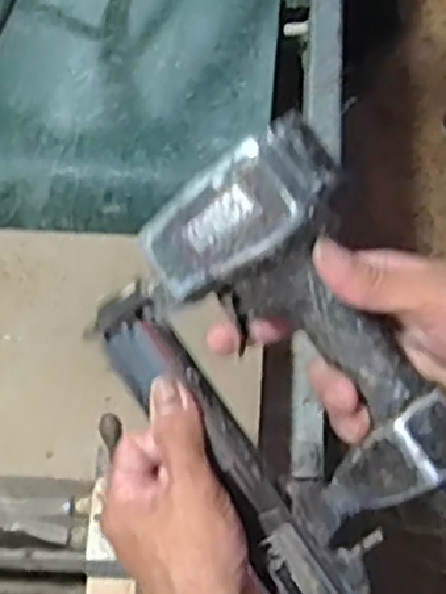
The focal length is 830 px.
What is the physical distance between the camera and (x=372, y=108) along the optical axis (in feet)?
6.36

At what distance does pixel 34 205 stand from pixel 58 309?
29.0 centimetres

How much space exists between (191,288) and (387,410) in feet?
0.38

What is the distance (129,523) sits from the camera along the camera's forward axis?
43.5 centimetres

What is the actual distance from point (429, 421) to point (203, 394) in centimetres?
12.6

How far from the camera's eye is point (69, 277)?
0.85 m

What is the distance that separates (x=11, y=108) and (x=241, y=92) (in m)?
0.31

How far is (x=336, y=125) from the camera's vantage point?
1087 mm

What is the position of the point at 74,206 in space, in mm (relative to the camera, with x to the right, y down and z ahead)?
(-192, -117, 1066)

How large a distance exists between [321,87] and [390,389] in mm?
779

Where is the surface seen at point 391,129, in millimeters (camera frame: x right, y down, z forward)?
(398, -397, 1955)

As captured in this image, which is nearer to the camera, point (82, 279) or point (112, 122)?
point (82, 279)

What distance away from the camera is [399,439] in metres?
0.41

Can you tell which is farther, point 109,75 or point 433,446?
point 109,75

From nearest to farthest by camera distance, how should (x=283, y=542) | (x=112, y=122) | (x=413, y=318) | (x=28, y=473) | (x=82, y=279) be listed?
(x=413, y=318) → (x=283, y=542) → (x=28, y=473) → (x=82, y=279) → (x=112, y=122)

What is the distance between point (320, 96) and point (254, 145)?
0.73 m

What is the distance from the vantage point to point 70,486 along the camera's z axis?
0.70m

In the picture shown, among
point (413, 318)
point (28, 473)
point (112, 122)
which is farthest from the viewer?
point (112, 122)

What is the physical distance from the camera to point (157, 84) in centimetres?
111.3

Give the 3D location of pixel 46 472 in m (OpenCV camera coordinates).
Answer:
(-0.152, 0.151, 0.716)

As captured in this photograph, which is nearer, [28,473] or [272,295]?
[272,295]

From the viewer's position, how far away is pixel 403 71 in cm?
197.2

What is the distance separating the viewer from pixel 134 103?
110.0cm
